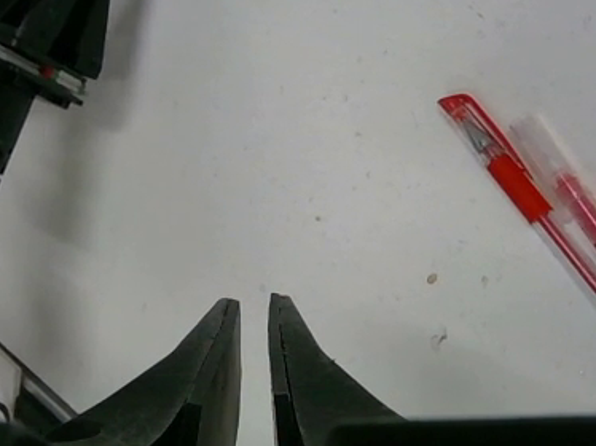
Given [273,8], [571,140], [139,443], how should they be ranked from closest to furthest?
[139,443] < [571,140] < [273,8]

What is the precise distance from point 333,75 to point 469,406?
16.9 cm

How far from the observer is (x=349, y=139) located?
0.312 m

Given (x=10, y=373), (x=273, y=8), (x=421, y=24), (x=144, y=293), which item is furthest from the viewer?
(x=10, y=373)

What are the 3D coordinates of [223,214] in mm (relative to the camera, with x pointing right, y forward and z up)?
(-44, 373, 5)

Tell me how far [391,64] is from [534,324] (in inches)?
5.20

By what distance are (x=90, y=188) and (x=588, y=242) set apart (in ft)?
1.155

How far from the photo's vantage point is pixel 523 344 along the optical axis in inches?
10.19

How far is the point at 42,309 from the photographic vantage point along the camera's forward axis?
1.713ft

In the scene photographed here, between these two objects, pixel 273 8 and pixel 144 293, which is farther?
pixel 144 293

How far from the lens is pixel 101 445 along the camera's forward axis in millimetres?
65

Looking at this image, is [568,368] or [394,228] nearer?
[568,368]

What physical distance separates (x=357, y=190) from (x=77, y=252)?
26.6 cm

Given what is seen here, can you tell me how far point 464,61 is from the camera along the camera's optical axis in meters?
0.272

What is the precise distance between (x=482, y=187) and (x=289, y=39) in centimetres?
13.5

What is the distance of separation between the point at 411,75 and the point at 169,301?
0.709 feet

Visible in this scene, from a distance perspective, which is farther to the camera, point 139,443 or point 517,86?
point 517,86

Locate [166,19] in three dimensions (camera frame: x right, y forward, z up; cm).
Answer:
(-8.4, 40.2, 13.0)

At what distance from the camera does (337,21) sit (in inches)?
12.41

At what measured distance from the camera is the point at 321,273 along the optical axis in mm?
327

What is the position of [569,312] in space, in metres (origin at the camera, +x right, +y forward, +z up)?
(0.105, 0.247, -0.035)

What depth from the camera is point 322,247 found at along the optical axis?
32.5cm

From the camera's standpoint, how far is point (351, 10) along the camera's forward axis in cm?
30.9
